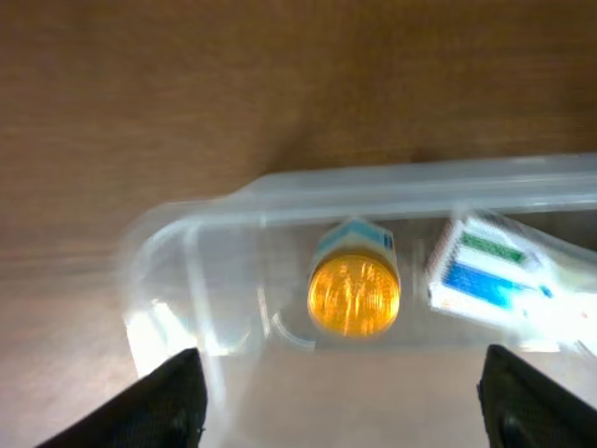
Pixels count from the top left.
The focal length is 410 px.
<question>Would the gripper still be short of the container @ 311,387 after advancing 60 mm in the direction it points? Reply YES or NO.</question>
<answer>YES</answer>
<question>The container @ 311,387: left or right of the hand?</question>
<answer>The answer is left.</answer>
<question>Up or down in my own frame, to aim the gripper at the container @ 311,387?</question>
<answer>It's down.</answer>
